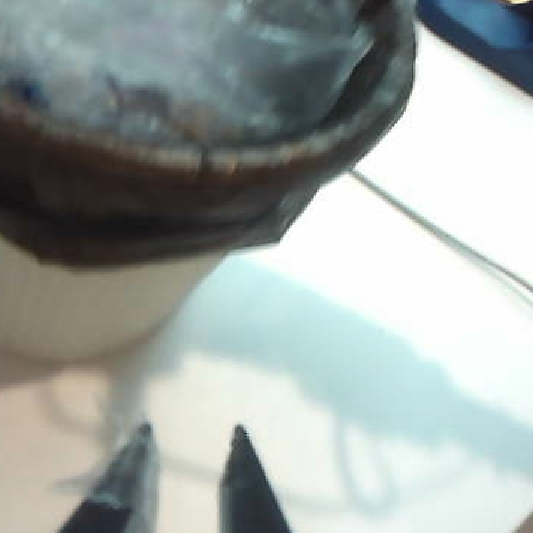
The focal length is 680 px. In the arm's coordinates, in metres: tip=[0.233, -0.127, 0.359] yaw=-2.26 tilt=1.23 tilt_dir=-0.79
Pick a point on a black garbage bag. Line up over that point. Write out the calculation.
Black garbage bag: at (66, 193)
Going straight down, the gripper lands: below the picture
Error right in the picture ≈ -0.029 m
Error up in the picture ≈ 0.107 m
Picture right, in the arm's axes = (cos(yaw), sin(yaw)) = (cos(-2.26), sin(-2.26)) = (-0.636, -0.772)
Picture up, in the arm's axes = (-sin(yaw), cos(yaw)) = (0.772, -0.636)
Move = error right × picture right + error up × picture up = -0.029 × (-0.636, -0.772) + 0.107 × (0.772, -0.636) = (0.101, -0.046) m
Goal = tip + move = (0.233, -0.127) + (0.101, -0.046) = (0.334, -0.173) m
Length of the move = √(0.101² + (-0.046)²) = 0.111 m
Lined up to begin with (within 0.02 m)? 0.111 ≥ 0.02, so no
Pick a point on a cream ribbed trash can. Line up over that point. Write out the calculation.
Cream ribbed trash can: at (21, 283)
Going straight down, the gripper lands: below the picture
Error right in the picture ≈ -0.045 m
Error up in the picture ≈ 0.139 m
Picture right, in the arm's axes = (cos(yaw), sin(yaw)) = (cos(-2.26), sin(-2.26)) = (-0.636, -0.772)
Picture up, in the arm's axes = (-sin(yaw), cos(yaw)) = (0.772, -0.636)
Move = error right × picture right + error up × picture up = -0.045 × (-0.636, -0.772) + 0.139 × (0.772, -0.636) = (0.136, -0.054) m
Goal = tip + move = (0.233, -0.127) + (0.136, -0.054) = (0.369, -0.181) m
Length of the move = √(0.136² + (-0.054)²) = 0.146 m
Lined up to begin with (within 0.02 m)? 0.146 ≥ 0.02, so no
